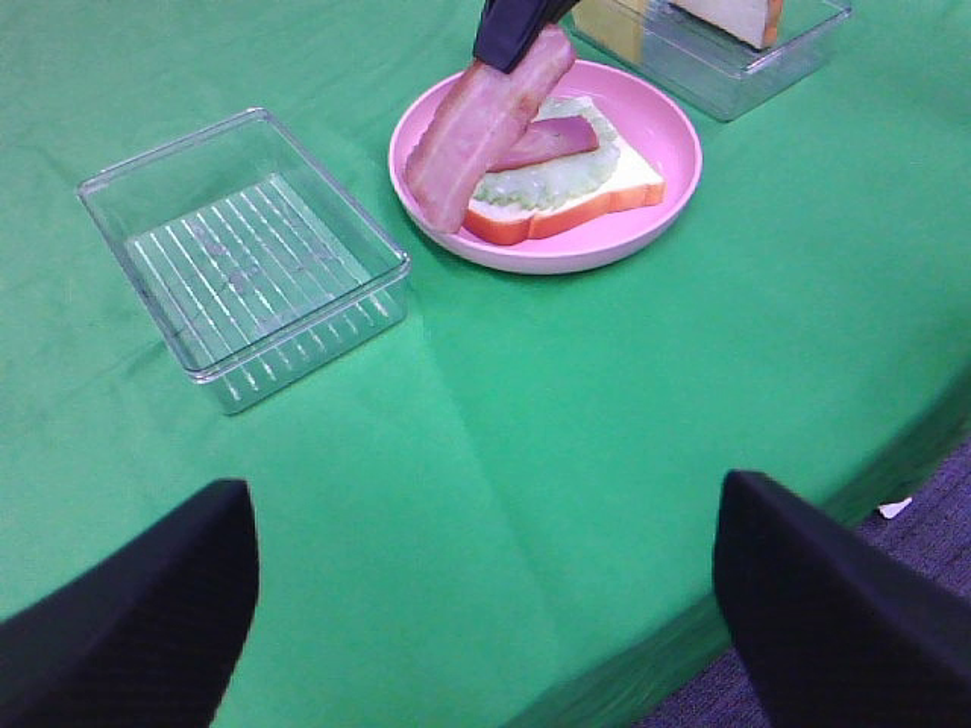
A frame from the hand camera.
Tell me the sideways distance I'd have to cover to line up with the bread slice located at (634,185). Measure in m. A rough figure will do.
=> It comes to 0.11 meters right.
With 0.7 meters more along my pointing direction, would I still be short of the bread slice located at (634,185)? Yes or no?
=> No
